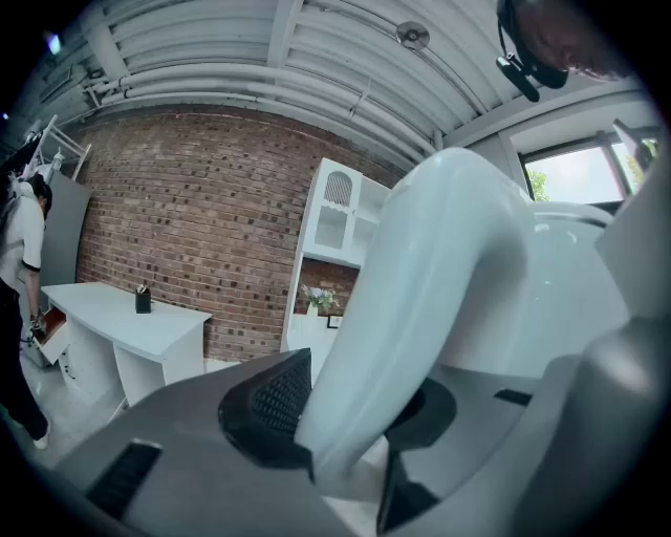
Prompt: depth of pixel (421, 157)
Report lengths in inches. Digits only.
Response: 55.0

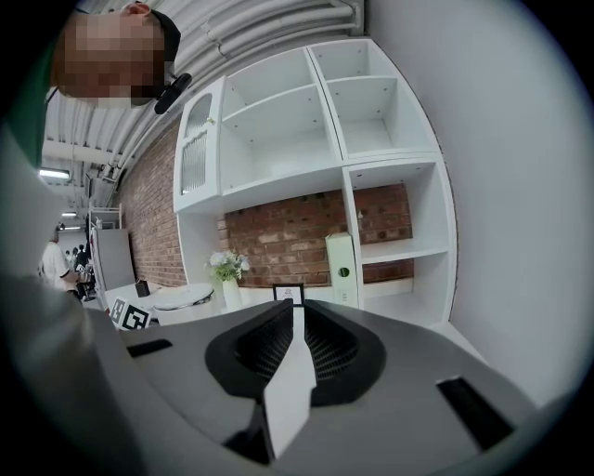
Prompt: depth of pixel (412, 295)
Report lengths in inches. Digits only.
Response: 18.9

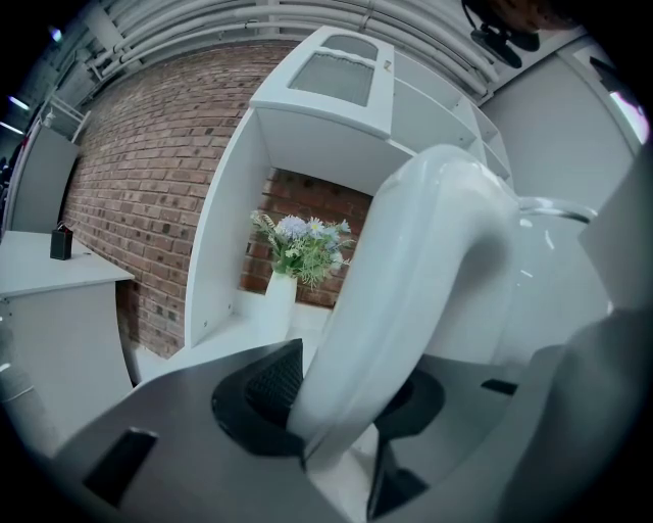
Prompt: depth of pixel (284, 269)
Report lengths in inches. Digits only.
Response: 12.8

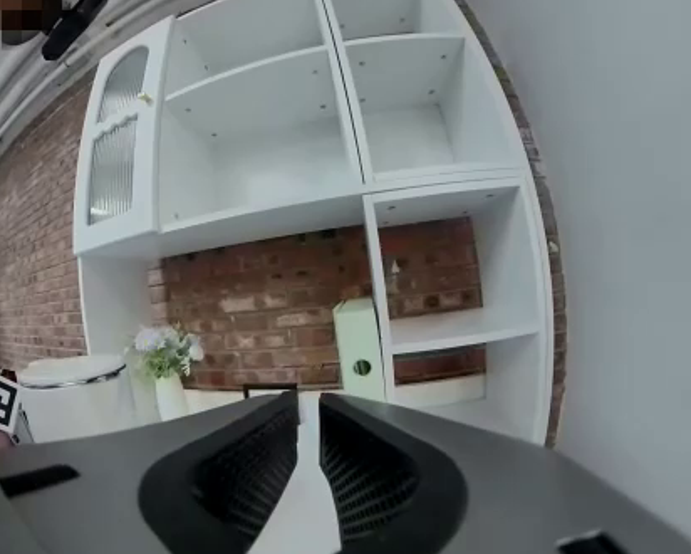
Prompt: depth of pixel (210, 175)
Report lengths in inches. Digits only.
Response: 24.9

